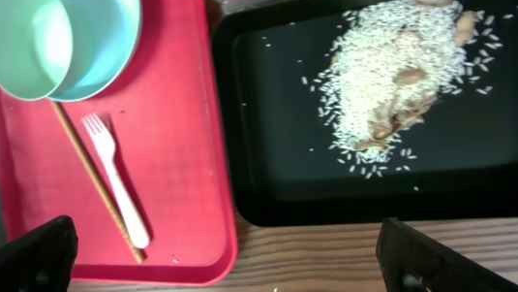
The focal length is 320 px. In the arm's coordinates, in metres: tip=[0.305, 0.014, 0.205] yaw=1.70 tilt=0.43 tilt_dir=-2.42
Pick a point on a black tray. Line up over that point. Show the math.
Black tray: at (475, 141)
Where the gripper would land: (282, 138)
Error right in the picture ≈ 0.159 m
Error up in the picture ≈ 0.005 m
Picture right, in the arm's axes = (cos(yaw), sin(yaw)) = (cos(1.70), sin(1.70)) = (-0.129, 0.992)
Picture up, in the arm's axes = (-sin(yaw), cos(yaw)) = (-0.992, -0.129)
Move = error right × picture right + error up × picture up = 0.159 × (-0.129, 0.992) + 0.005 × (-0.992, -0.129) = (-0.025, 0.157) m
Target = tip + move = (0.305, 0.014) + (-0.025, 0.157) = (0.280, 0.171) m
Distance to move = √((-0.025)² + 0.157²) = 0.159 m
Lined up already (within 0.02 m)? 0.159 ≥ 0.02, so no
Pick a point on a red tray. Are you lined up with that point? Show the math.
Red tray: at (159, 102)
Where the gripper would land: (282, 138)
Error right in the picture ≈ -0.128 m
Error up in the picture ≈ 0.032 m
Picture right, in the arm's axes = (cos(yaw), sin(yaw)) = (cos(1.70), sin(1.70)) = (-0.129, 0.992)
Picture up, in the arm's axes = (-sin(yaw), cos(yaw)) = (-0.992, -0.129)
Move = error right × picture right + error up × picture up = -0.128 × (-0.129, 0.992) + 0.032 × (-0.992, -0.129) = (-0.015, -0.131) m
Target = tip + move = (0.305, 0.014) + (-0.015, -0.131) = (0.290, -0.117) m
Distance to move = √((-0.015)² + (-0.131)²) = 0.132 m
Lined up (within 0.02 m)? 0.132 ≥ 0.02, so no
